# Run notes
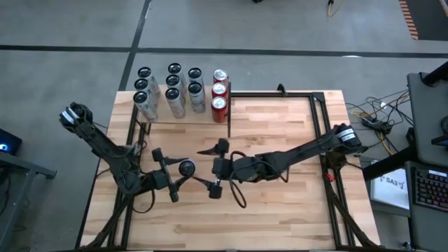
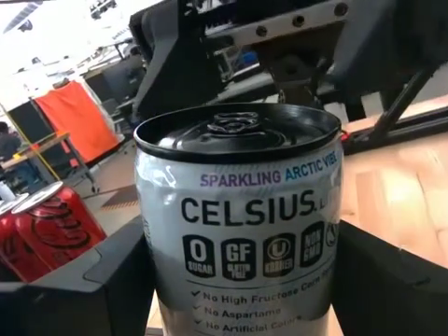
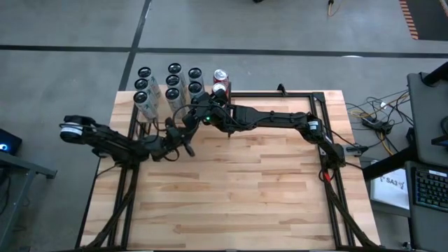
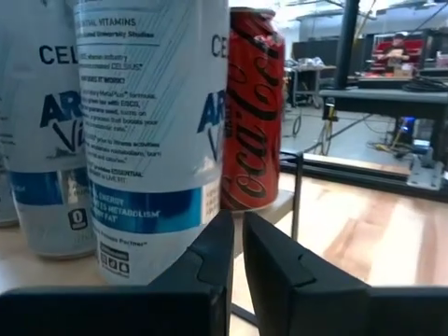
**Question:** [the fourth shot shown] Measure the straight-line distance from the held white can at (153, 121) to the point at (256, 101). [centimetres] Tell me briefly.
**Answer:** Just about 8.4 cm.

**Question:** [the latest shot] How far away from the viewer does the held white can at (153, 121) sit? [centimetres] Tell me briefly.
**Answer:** Looks like 10.2 cm.

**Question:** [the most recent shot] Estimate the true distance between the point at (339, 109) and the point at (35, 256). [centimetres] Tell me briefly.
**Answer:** roughly 106.7 cm

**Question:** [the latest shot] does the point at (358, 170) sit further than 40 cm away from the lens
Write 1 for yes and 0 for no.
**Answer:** 1

